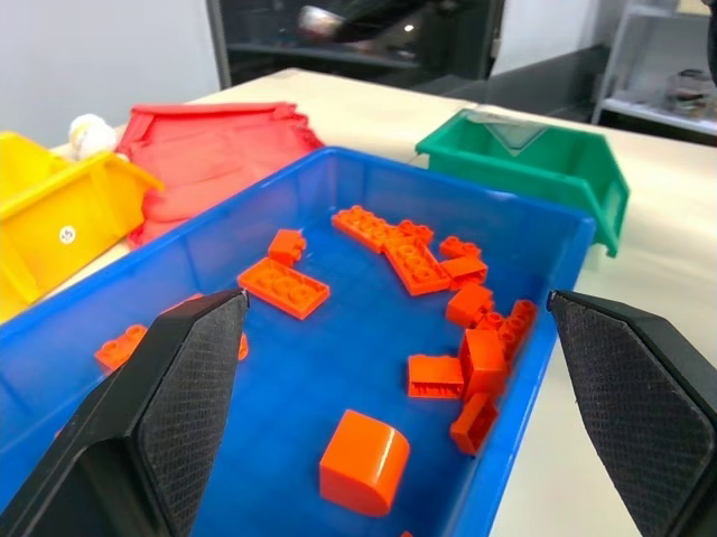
the rounded orange plastic block near (x=364, y=459) width across (meters) ... 0.03
depth to the rounded orange plastic block near (x=364, y=459) (meters) ... 0.19
the rounded orange plastic block near (x=364, y=459) ↔ the long orange block near (x=277, y=284) distance (meters) ... 0.15
